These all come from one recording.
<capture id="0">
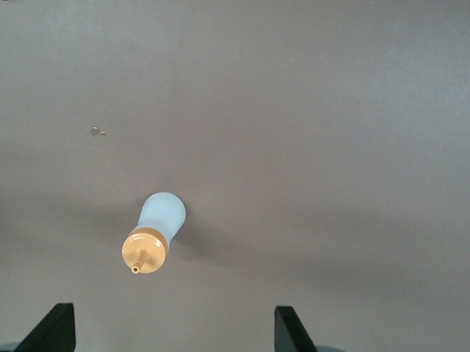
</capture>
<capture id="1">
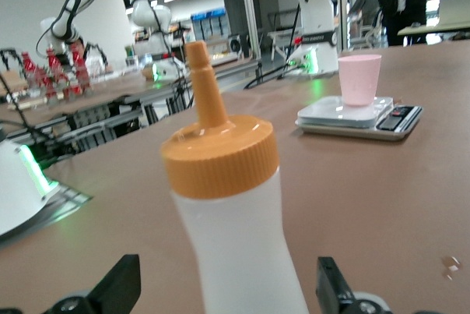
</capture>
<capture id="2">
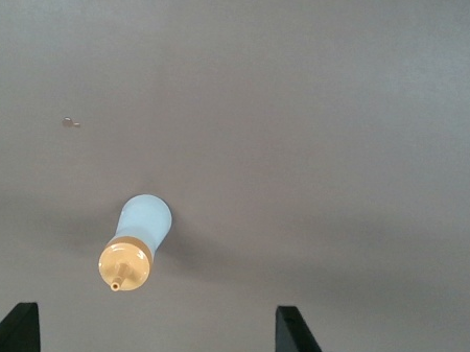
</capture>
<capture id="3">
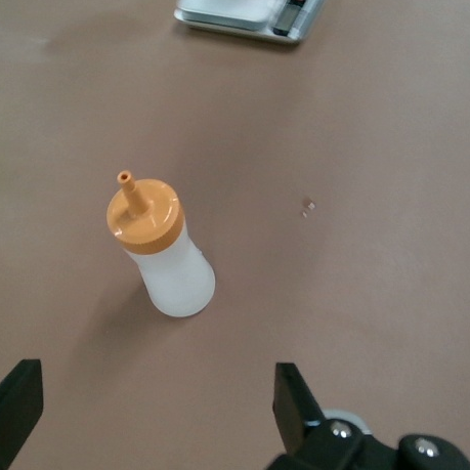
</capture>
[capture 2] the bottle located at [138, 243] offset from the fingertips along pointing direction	25 centimetres.
